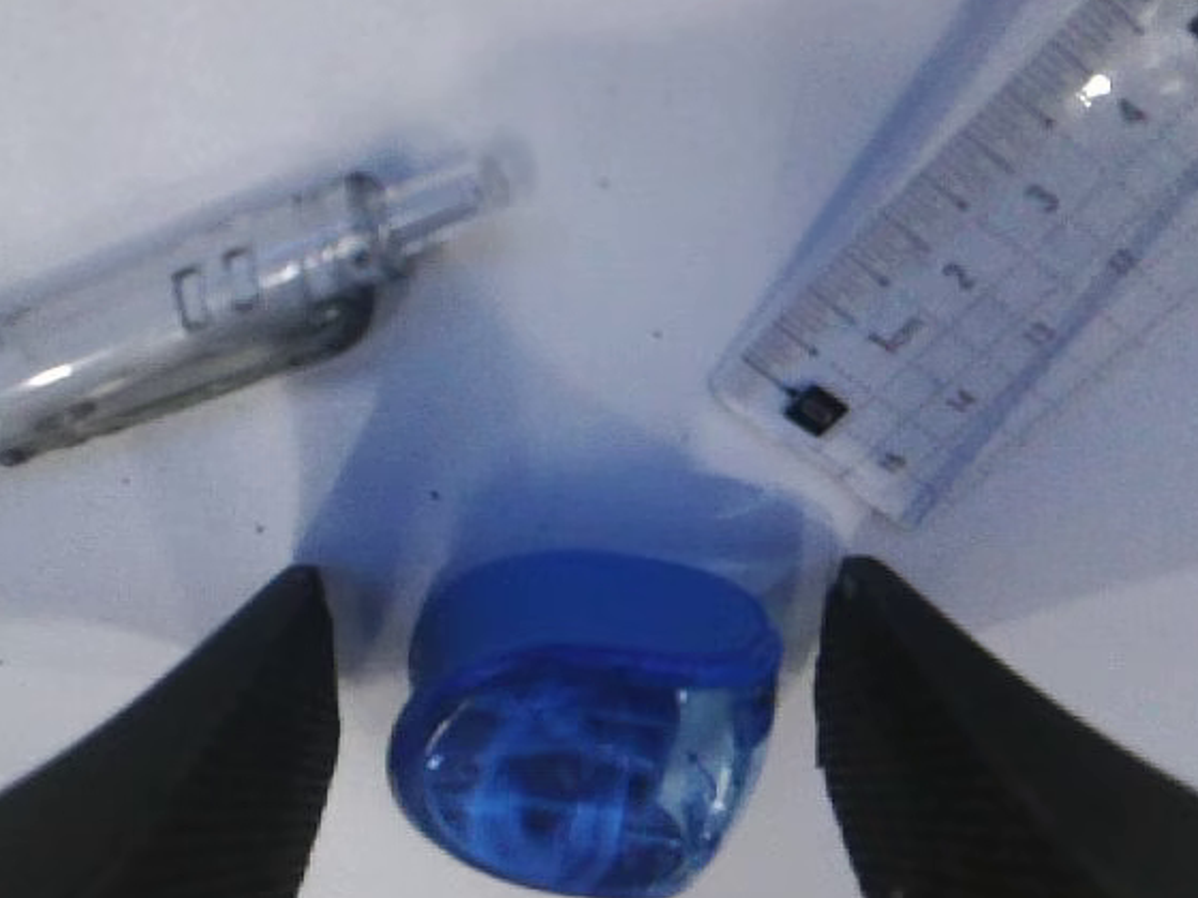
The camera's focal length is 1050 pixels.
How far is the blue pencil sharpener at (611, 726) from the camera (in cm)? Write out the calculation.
True span ≈ 3.8 cm
Edges: (414, 686), (759, 757)
Apparent span = √((759 − 414)² + (757 − 686)²) = 352 px
Depth = focal length × true span ÷ apparent span = 1050 × 3.8 ÷ 352 = 11.3 cm
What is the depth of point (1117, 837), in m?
0.07
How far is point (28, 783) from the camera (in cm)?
7.7
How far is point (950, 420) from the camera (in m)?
0.11
